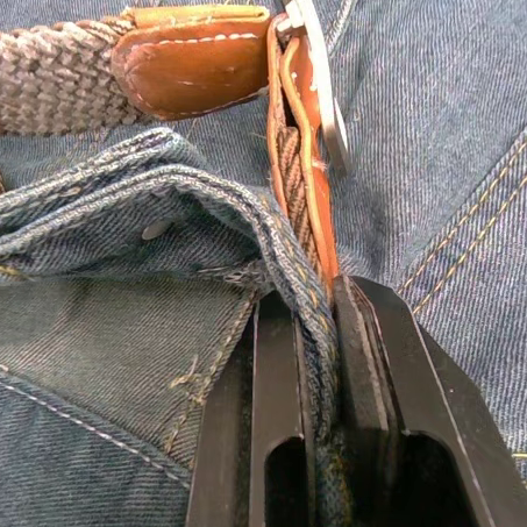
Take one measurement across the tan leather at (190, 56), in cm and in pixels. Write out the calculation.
Actual size ~ 2.2 cm
Edges: (189, 7), (193, 115)
Size in the image = sqrt((193 - 189)**2 + (115 - 7)**2) = 108 px
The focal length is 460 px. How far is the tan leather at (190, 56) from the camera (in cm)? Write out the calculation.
Depth = focal length * actual size / size in the image = 460 * 2.2 / 108 = 9.4 cm
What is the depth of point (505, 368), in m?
0.089
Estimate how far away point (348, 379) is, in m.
0.064
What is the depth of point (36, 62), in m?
0.099
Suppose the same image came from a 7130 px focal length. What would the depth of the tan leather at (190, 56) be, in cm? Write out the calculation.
Depth = focal length * actual size / size in the image = 7130 * 2.2 / 108 = 145.2 cm
